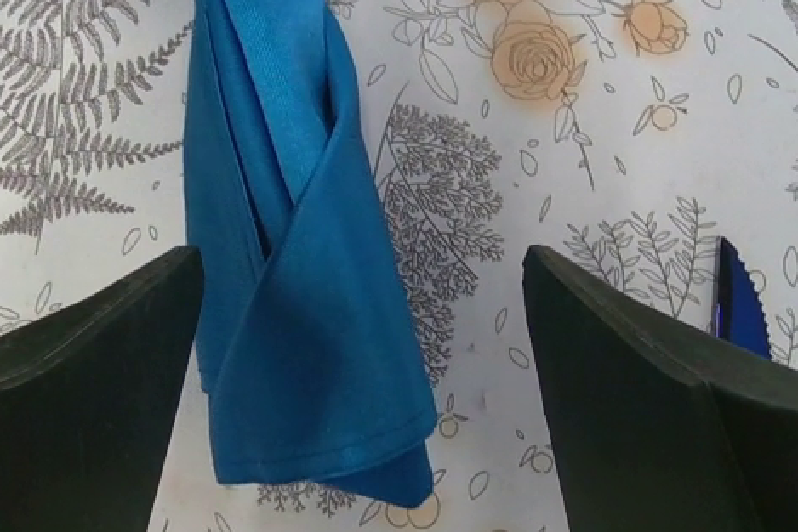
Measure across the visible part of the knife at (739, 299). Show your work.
Actual span ≈ 1.2 cm
Endpoints: (715, 304), (757, 296)
Span in pixels = √((757 − 715)² + (304 − 296)²) = 43 px
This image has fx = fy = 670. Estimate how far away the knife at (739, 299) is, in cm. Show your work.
Distance from the camera = focal length × actual span / span in pixels = 670 × 1.2 / 43 = 18.7 cm
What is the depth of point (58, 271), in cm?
22.5
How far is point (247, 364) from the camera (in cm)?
15.7
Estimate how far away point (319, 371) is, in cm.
15.4
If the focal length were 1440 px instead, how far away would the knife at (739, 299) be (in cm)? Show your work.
Distance from the camera = focal length × actual span / span in pixels = 1440 × 1.2 / 43 = 40.2 cm
